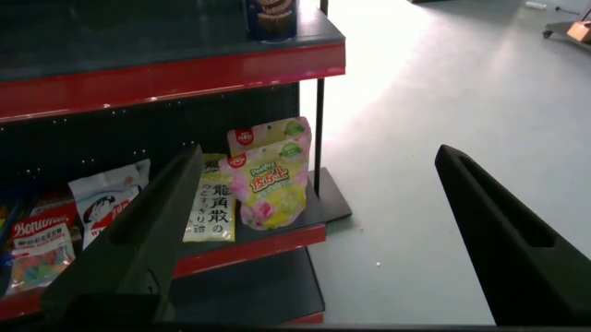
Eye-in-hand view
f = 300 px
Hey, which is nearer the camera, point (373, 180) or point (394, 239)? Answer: Point (394, 239)
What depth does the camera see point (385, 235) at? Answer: 4.3 ft
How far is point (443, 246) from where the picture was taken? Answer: 4.2 ft
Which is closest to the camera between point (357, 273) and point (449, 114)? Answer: Point (357, 273)
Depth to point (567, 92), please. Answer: 7.0 ft
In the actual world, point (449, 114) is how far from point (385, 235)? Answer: 3.5 ft
